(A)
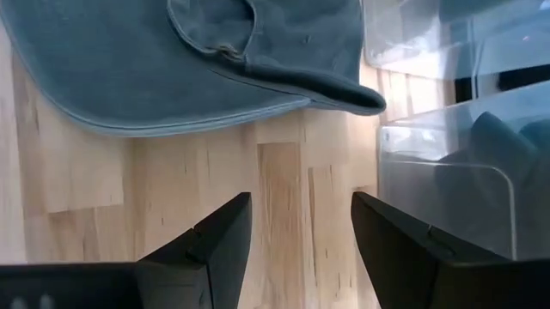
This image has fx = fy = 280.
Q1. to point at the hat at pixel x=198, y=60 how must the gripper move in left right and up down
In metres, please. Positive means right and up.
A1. [-0.058, +0.051]

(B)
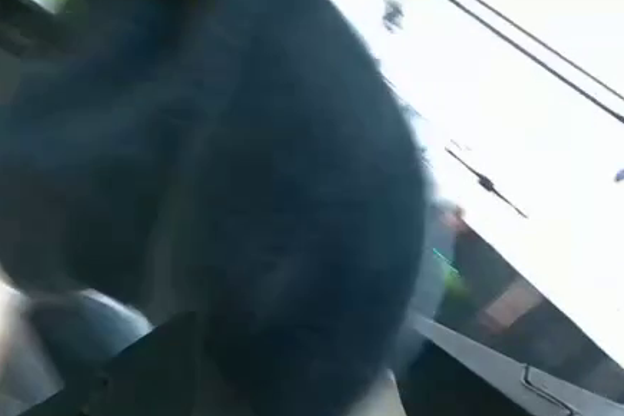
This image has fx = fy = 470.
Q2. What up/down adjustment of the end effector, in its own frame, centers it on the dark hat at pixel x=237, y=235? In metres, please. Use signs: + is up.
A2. +0.019

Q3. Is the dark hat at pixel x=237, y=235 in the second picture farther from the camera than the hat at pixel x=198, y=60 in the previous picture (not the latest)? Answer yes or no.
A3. no

